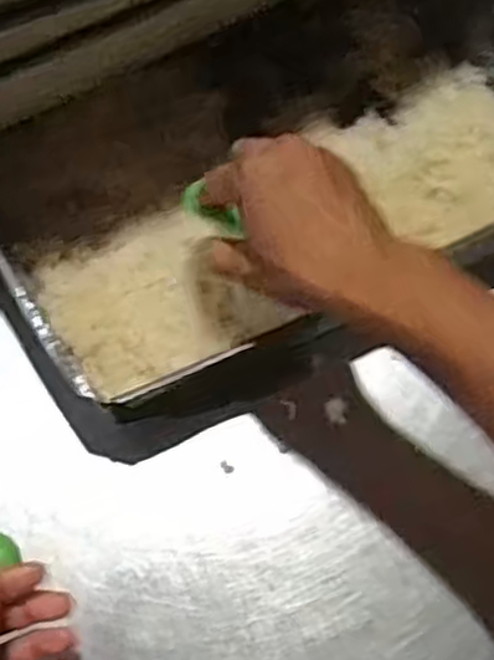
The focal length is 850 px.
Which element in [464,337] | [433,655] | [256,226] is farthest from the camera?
[433,655]

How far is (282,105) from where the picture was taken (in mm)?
635

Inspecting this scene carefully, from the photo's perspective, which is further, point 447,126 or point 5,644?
point 447,126

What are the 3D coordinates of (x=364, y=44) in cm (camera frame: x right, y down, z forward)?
(8.7, -21.3, 63.7)

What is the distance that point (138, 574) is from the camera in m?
0.533

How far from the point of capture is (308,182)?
0.443 metres

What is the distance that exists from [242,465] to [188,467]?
0.118 ft

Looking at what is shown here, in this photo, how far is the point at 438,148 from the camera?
2.034ft

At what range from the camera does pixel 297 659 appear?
1.740 ft

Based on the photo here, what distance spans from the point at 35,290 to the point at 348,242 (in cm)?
23.8

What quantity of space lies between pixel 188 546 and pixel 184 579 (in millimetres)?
21

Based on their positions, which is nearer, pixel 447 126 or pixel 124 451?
pixel 124 451

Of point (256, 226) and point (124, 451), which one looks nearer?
point (256, 226)

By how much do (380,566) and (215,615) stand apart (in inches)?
4.31

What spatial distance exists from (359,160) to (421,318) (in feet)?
0.745

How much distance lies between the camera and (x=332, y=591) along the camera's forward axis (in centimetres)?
54.2

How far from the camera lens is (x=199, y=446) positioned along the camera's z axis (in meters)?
0.560

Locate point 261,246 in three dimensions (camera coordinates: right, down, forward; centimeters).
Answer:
(0.7, -4.4, 44.9)

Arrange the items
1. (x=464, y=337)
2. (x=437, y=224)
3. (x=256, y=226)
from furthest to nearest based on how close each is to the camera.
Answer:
(x=437, y=224)
(x=256, y=226)
(x=464, y=337)

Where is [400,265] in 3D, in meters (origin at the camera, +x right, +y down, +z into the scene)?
(0.076, -0.032, 0.426)

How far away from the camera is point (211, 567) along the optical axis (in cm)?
54.1

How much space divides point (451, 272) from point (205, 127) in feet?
0.850

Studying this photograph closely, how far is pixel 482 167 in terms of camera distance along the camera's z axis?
0.610 metres
